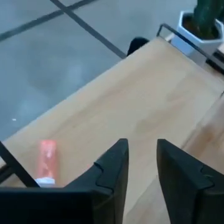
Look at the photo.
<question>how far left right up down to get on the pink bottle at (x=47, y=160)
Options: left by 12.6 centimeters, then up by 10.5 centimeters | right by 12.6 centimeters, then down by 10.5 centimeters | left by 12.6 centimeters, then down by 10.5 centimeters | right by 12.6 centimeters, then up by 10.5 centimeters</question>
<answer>left by 12.6 centimeters, then down by 10.5 centimeters</answer>
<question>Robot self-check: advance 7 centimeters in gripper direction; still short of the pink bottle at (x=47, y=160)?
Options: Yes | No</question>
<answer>Yes</answer>
